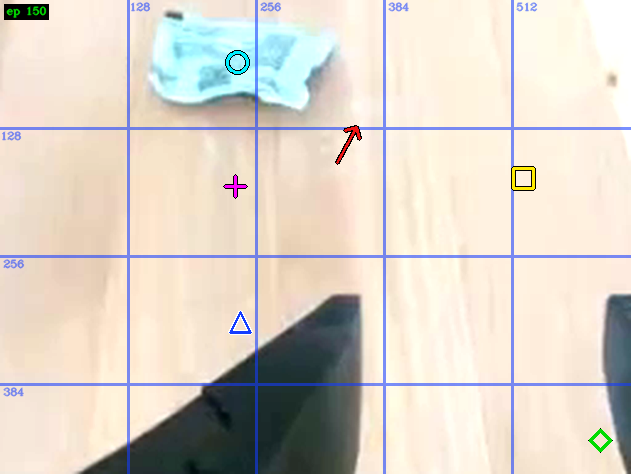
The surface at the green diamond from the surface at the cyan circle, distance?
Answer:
About 0.145 m apart.
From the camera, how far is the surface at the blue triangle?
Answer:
Approximately 0.204 m.
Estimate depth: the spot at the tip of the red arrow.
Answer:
Approximately 0.223 m.
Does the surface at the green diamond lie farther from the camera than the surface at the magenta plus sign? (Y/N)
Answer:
N
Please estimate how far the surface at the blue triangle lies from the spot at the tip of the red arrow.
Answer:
Approximately 0.063 m.
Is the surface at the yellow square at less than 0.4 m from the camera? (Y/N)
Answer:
Y
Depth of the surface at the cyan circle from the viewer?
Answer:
The camera is 0.239 m from the surface at the cyan circle.
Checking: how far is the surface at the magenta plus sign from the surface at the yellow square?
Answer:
About 0.079 m apart.
